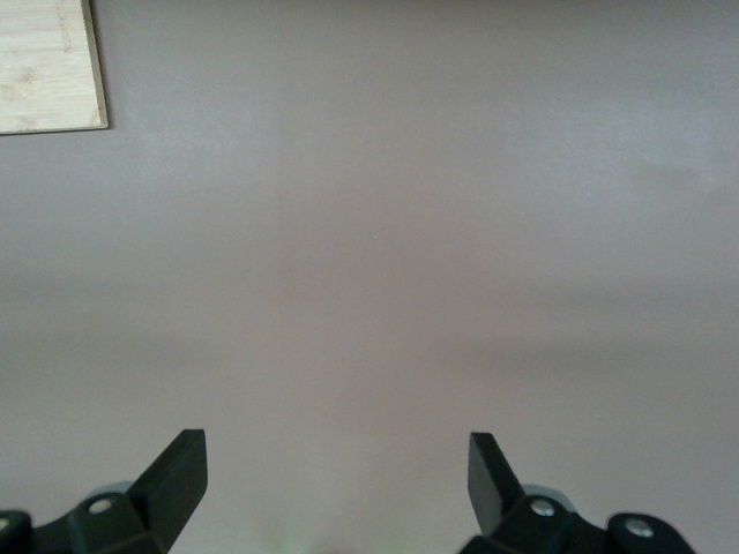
between the spot at (x=594, y=227) and the spot at (x=188, y=464) which is further from camera
Reply in plain English.
Answer: The spot at (x=594, y=227) is the more distant one.
What's the camera depth reading for the spot at (x=573, y=147) in centimeters? Reply in plain English.
Answer: The depth is 55.9 cm.
Distance, the spot at (x=594, y=227) to the spot at (x=188, y=464) in centimeters? Reply in plain English.
Answer: Estimated: 57.4 cm.
How far from the camera would you say the spot at (x=485, y=19) is in centimeters? Reply in plain English.
Answer: Roughly 53.2 cm from the viewpoint.
What's the depth to the spot at (x=654, y=157) in centimeters? Reply in plain English.
Answer: The spot at (x=654, y=157) sits about 55.8 cm away.
Under 30 cm from the camera, the spot at (x=616, y=103)? Return a boolean.
Answer: false
If I'm looking through this camera, how far away is the spot at (x=243, y=65) in centimeters? Reply in plain English.
Answer: The spot at (x=243, y=65) sits about 55.0 cm away.
